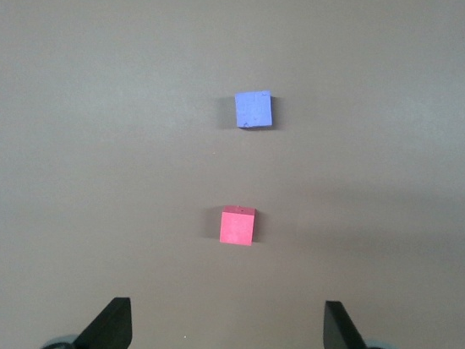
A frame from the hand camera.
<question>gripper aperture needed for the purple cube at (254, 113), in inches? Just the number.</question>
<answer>2.4</answer>
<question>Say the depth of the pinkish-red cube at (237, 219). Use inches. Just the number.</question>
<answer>24.0</answer>
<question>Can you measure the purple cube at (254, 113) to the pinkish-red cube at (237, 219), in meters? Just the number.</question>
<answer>0.193</answer>
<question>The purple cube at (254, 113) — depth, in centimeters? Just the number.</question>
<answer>57.5</answer>
